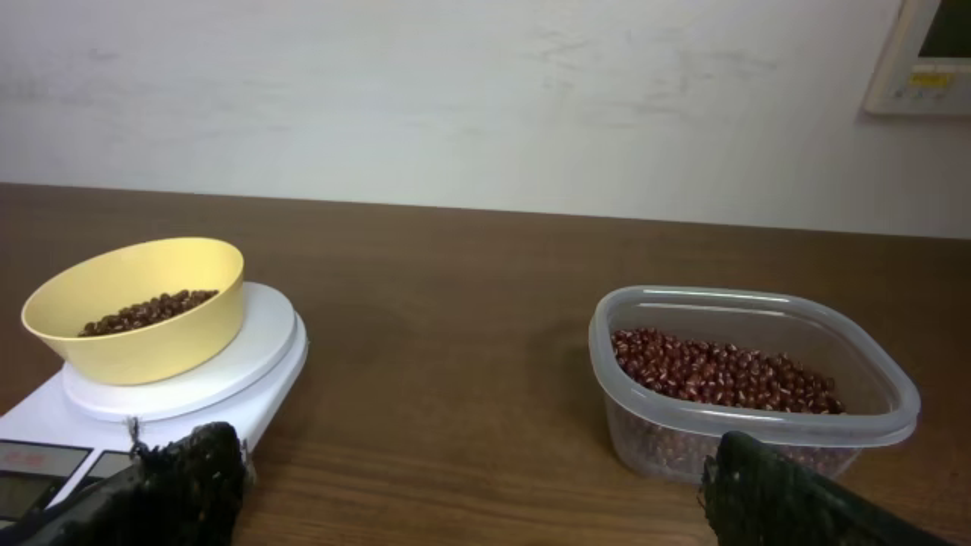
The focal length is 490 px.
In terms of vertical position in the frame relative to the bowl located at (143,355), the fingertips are further down.
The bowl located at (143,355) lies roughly 26 cm from the fingertips.
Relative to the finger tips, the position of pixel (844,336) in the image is higher.
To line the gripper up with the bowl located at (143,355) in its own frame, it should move 19 cm left and 9 cm down.
